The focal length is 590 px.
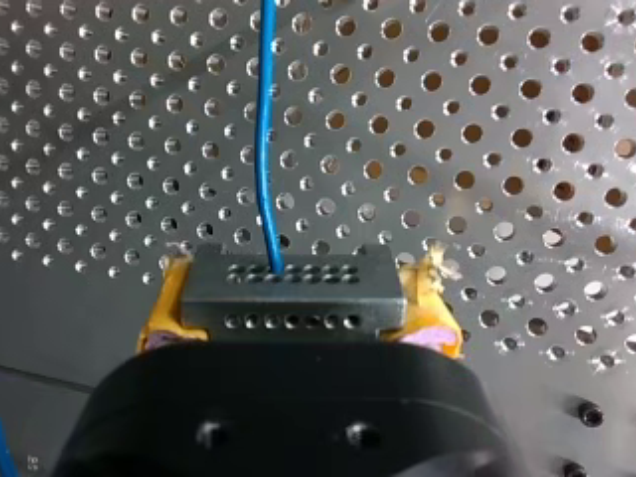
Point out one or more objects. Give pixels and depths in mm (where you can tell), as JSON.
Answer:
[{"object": "blue cable", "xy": [265, 128]}, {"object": "grey connector", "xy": [293, 285], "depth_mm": 117}]

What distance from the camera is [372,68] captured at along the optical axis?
26.4 centimetres

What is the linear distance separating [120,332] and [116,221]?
0.200 feet

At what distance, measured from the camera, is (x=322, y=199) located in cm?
27.9

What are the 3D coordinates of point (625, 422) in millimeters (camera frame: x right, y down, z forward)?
(133, 80, 265)

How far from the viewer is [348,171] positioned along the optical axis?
0.899 ft

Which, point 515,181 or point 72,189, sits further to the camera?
point 72,189

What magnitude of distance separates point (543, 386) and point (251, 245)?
0.15 meters

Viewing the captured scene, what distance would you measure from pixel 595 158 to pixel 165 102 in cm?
19.4

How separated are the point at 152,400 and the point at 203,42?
23.4 centimetres

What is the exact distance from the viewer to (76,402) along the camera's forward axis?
0.33 m

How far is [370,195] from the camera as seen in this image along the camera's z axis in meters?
0.27

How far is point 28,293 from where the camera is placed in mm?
326

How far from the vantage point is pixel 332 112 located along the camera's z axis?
0.27 m

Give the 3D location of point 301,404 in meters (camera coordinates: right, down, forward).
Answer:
(-0.002, 0.021, 0.077)

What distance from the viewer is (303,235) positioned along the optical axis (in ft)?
0.93

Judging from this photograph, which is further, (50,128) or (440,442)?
(50,128)

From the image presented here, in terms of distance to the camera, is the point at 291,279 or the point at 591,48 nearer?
the point at 291,279
